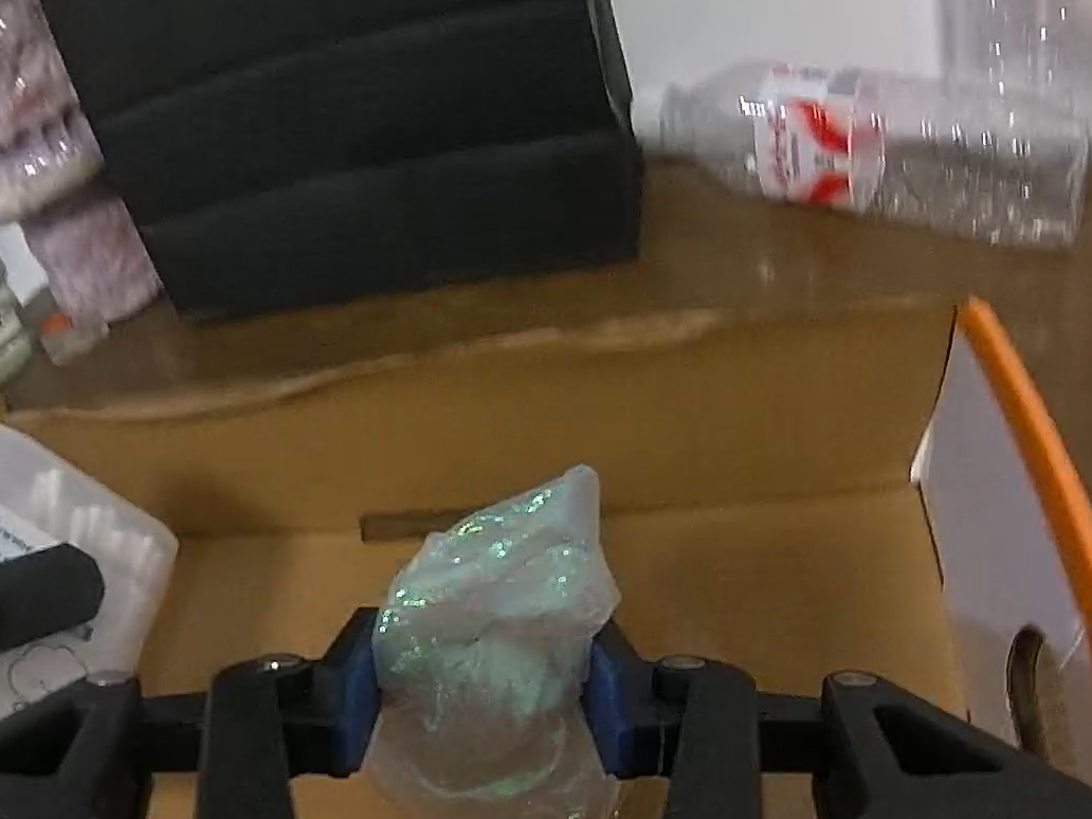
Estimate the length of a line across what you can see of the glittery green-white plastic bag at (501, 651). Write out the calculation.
Actual span ≈ 3.4 cm
Edge pixels: (374, 649), (588, 653)
Span in the image = √((588 - 374)² + (653 - 649)²) = 214 px
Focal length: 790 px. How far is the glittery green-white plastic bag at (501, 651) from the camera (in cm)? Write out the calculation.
Depth = focal length × actual span / span in the image = 790 × 3.4 / 214 = 12.6 cm
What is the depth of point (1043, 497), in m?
0.131
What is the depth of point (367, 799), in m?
0.197
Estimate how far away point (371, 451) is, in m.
0.242
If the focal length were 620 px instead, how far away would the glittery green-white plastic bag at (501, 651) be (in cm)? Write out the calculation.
Depth = focal length × actual span / span in the image = 620 × 3.4 / 214 = 9.9 cm
